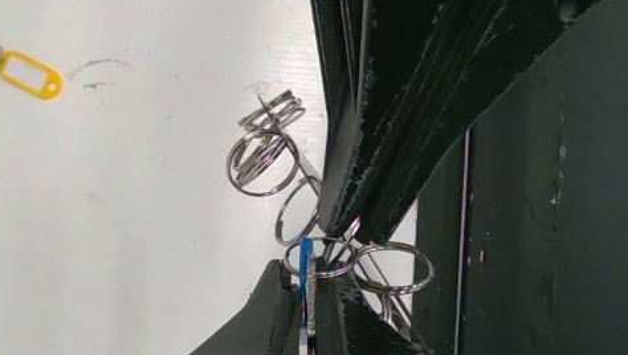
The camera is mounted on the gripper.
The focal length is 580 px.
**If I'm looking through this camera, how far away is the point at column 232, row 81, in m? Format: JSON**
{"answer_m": 0.407}

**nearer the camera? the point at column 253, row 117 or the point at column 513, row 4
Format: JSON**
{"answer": "point at column 513, row 4"}

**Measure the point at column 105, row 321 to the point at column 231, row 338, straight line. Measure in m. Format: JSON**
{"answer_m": 0.344}

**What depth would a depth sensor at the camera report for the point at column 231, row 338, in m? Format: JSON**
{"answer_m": 0.089}

